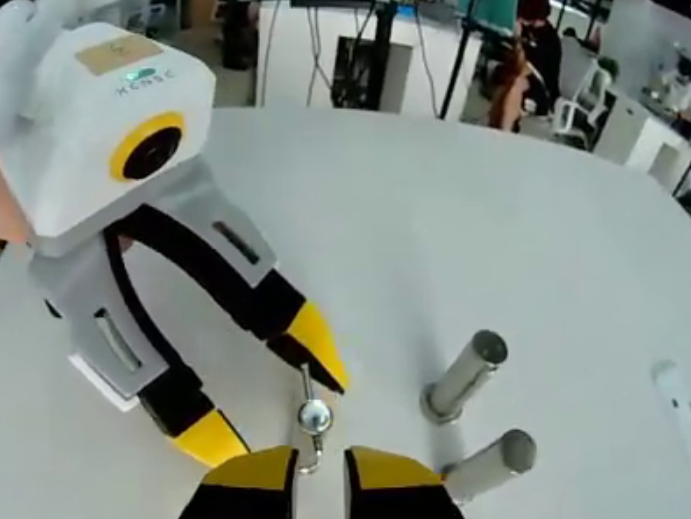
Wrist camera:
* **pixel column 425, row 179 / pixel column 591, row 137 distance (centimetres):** 347
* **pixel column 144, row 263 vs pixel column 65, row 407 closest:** pixel column 65, row 407
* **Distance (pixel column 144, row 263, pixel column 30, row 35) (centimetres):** 20
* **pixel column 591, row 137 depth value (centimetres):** 279
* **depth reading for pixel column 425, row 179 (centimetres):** 38
